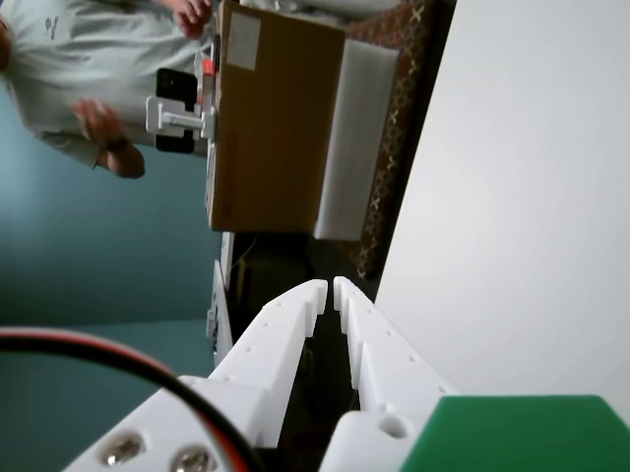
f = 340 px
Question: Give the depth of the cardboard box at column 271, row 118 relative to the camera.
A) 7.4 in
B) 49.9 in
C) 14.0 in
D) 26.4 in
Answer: D) 26.4 in

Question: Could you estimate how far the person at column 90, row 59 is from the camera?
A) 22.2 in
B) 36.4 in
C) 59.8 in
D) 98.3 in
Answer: B) 36.4 in

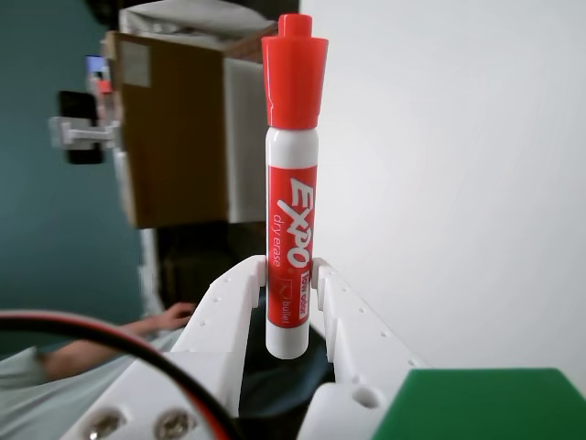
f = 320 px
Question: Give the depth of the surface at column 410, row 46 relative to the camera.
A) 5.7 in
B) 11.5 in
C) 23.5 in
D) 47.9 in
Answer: B) 11.5 in

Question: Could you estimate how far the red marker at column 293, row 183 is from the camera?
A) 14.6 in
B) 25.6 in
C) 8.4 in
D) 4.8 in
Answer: D) 4.8 in

